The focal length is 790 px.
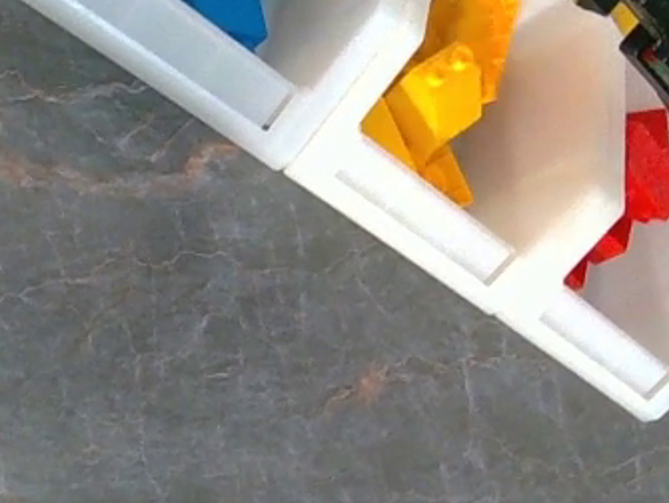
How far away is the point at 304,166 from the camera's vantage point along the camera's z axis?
0.286m

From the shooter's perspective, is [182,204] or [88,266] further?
[182,204]

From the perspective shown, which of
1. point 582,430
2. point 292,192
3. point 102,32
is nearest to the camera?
point 102,32

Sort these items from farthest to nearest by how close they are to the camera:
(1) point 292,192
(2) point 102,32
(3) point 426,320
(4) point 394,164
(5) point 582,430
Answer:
(5) point 582,430 → (3) point 426,320 → (1) point 292,192 → (4) point 394,164 → (2) point 102,32

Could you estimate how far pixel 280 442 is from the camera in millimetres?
285

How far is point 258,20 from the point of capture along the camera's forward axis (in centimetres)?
29.3

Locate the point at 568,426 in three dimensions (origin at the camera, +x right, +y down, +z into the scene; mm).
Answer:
(117, 88, 406)

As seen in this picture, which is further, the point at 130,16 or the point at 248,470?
the point at 248,470

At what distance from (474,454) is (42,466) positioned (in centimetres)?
19.7

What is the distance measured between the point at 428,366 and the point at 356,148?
11.1 cm

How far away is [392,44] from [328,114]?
3.2cm

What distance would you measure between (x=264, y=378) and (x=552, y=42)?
0.753ft

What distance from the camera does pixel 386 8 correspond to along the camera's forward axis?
0.885ft

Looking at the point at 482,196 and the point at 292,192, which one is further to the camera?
the point at 482,196

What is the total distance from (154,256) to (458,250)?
12.2 cm

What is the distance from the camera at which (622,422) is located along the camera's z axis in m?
0.440

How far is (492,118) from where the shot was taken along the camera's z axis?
0.404 meters

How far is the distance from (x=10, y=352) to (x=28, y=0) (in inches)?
4.36

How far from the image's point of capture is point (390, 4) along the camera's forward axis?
272mm

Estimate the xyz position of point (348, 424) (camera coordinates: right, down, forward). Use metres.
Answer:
(0.005, 0.068, 0.310)

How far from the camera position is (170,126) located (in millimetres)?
296

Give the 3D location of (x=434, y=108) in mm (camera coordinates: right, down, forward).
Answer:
(41, -60, 336)

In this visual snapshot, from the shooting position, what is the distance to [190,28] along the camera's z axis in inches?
10.16
